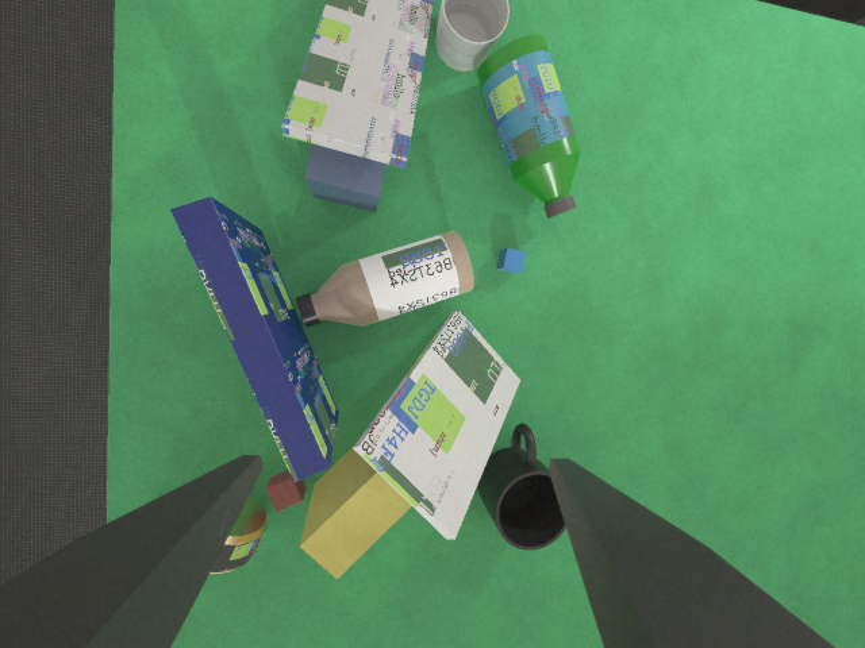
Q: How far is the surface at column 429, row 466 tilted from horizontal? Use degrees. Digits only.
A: 41
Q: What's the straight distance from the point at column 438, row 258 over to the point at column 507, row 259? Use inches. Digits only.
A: 4
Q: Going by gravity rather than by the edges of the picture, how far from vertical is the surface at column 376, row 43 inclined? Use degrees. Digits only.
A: 63
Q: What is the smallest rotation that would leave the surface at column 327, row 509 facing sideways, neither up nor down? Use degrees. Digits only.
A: 1
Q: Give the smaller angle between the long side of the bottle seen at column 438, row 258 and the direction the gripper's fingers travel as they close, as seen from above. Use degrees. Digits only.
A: 18
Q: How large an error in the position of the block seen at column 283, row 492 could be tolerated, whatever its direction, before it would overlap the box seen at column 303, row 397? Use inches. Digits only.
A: 2
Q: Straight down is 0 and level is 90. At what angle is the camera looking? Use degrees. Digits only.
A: 11
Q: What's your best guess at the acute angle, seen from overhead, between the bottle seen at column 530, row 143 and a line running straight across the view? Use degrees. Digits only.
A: 68
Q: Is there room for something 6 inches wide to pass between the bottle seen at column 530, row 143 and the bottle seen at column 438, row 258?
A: No.
